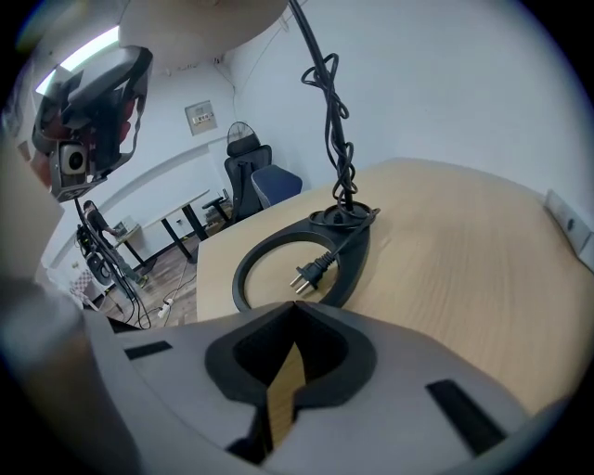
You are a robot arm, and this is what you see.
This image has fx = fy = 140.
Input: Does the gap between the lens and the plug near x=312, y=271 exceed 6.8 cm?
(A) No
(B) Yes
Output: (B)
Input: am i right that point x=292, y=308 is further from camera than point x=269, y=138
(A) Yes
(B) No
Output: (B)
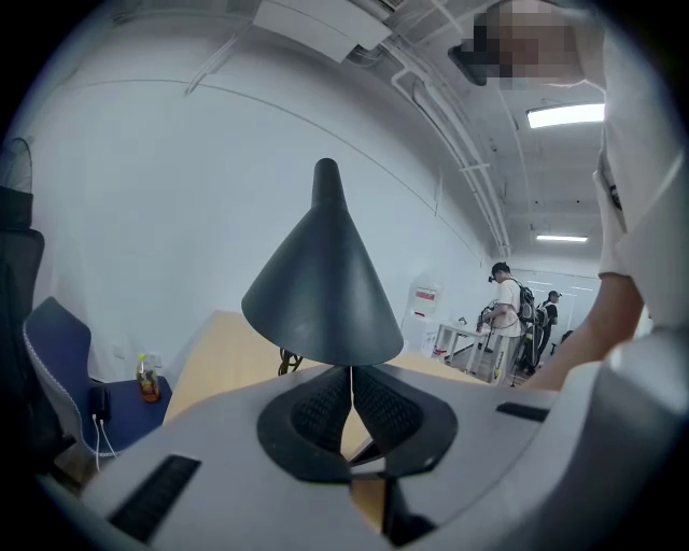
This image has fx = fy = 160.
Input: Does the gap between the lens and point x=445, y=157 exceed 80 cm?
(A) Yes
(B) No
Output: (A)
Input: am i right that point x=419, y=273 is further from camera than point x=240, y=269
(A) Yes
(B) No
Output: (A)
